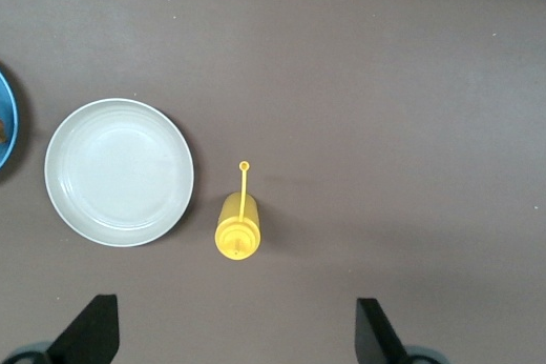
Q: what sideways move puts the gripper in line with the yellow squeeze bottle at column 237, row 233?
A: left: 17 millimetres
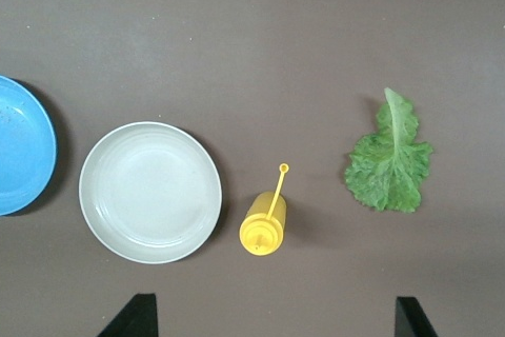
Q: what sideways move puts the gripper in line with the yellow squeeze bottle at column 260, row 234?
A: left: 36 millimetres
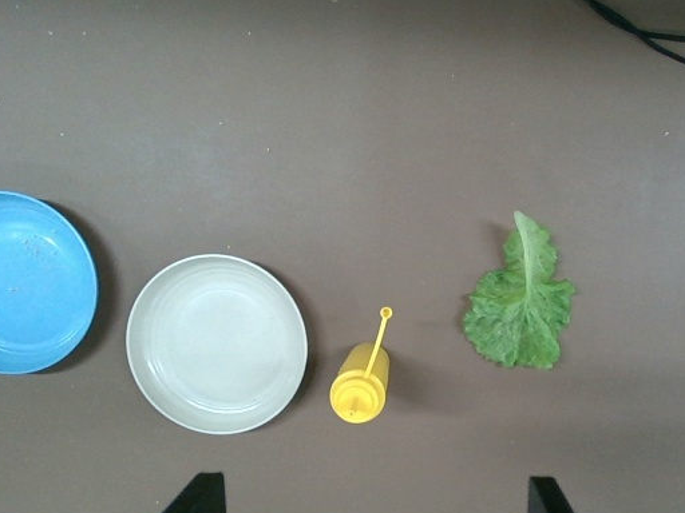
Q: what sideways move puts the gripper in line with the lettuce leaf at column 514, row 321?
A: right: 121 millimetres
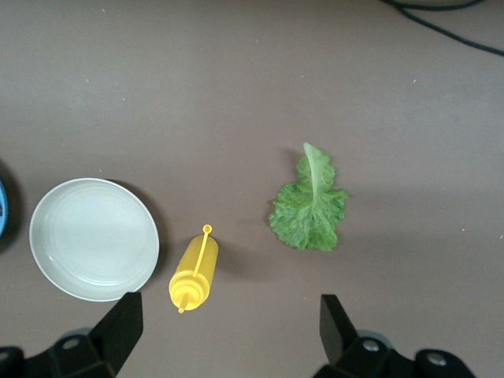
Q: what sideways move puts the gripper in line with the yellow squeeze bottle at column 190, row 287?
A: left: 59 millimetres
